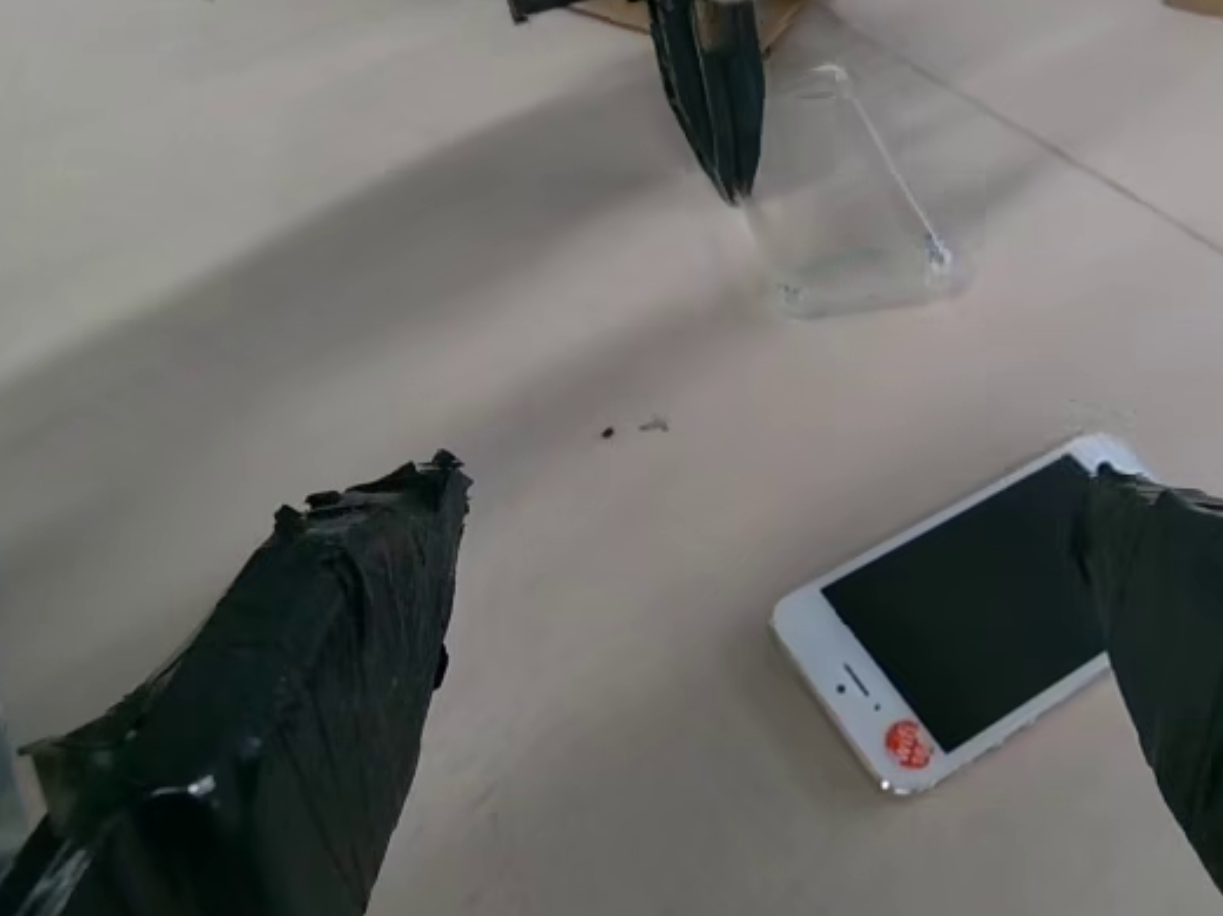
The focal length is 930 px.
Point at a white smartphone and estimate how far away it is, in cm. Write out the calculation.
Location: (937, 642)
Opposite edges: (936, 514), (1055, 706)
Apparent span = sqrt((1055 - 936)**2 + (706 - 514)**2) = 226 px
Physical span ~ 5.5 cm
Distance = focal length * physical span / apparent span = 930 * 5.5 / 226 = 22.6 cm
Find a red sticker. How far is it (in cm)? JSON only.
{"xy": [907, 741], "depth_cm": 20.8}
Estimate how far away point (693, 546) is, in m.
0.246
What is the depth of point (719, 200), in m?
0.335
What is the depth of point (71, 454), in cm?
26.9
